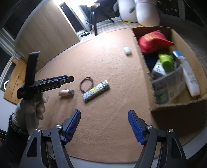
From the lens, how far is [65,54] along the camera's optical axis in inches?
16.59

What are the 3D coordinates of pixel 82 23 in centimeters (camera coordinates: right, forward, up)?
(-14.8, 38.3, 45.0)

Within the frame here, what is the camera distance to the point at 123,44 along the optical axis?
0.27 metres

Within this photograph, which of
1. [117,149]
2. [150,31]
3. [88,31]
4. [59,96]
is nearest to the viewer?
[117,149]

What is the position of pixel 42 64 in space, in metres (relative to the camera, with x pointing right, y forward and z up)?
(-0.555, 0.537, 0.223)

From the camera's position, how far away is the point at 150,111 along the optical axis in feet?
0.50

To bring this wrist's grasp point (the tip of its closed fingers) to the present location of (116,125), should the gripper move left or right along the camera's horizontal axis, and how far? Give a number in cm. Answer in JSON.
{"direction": "right", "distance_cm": 2.9}

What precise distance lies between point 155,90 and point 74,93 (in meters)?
0.23

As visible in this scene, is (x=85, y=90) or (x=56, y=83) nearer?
(x=56, y=83)

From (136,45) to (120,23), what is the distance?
0.32 m

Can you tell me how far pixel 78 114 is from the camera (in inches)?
4.04

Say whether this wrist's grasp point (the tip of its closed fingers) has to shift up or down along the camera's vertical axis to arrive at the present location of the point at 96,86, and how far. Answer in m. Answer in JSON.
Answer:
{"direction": "up", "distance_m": 0.046}

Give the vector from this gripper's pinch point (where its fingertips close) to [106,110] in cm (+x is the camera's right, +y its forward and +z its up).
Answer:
(0.5, 6.6, -1.6)

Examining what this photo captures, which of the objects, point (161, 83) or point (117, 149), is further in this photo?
point (117, 149)

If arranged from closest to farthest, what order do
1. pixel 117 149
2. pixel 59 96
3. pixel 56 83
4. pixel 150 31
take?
pixel 117 149, pixel 56 83, pixel 150 31, pixel 59 96

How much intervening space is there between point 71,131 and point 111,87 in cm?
16.0

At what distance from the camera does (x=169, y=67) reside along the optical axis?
4.79 inches

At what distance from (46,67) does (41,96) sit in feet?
1.47

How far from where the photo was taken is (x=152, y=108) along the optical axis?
13.1 centimetres

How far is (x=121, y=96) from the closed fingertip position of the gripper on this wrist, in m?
0.08

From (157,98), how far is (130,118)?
74mm

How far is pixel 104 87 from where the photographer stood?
0.21 m

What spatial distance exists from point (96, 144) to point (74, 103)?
140 mm

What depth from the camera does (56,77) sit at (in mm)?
222

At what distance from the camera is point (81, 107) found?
226 mm

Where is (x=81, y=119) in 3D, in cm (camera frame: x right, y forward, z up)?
(-6.4, 21.1, -8.5)

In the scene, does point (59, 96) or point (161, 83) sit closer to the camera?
point (161, 83)
